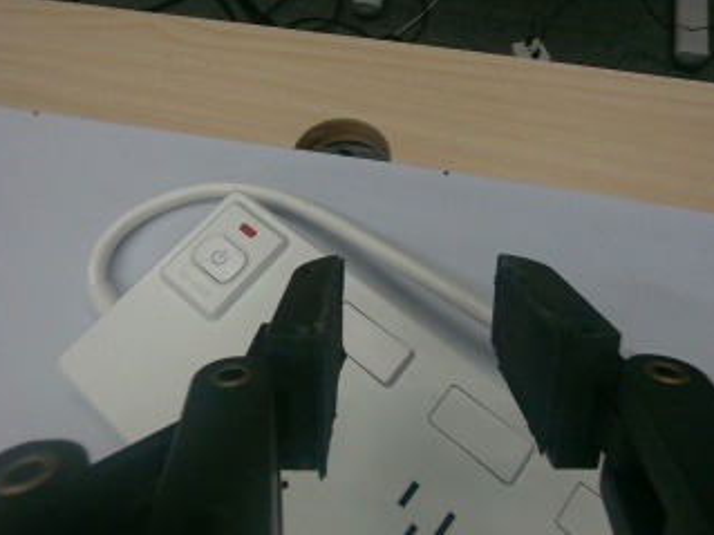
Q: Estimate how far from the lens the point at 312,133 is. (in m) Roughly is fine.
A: 0.25 m.
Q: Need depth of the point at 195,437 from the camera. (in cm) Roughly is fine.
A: 6 cm.
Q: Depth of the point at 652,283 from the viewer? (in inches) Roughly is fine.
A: 7 in.
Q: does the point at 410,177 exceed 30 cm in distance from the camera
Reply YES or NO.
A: NO.
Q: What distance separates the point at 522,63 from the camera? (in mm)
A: 263 mm.
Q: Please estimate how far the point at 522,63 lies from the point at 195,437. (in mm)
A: 267 mm.
